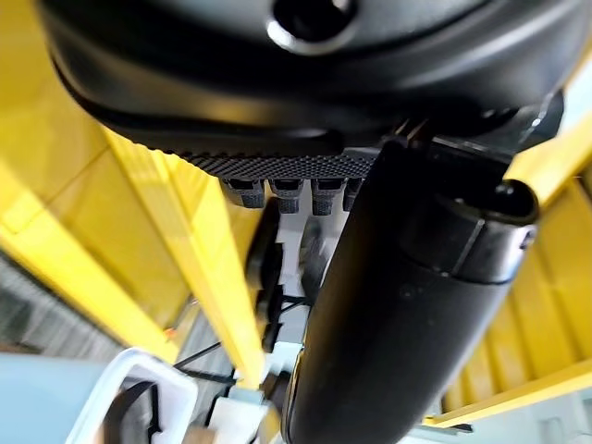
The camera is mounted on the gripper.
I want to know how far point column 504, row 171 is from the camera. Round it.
5 centimetres
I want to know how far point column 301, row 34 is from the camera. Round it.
4 centimetres
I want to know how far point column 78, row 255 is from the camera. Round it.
63 centimetres
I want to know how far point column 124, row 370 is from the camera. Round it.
44 centimetres
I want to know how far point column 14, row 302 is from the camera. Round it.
68 centimetres
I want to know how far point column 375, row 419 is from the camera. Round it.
8 centimetres
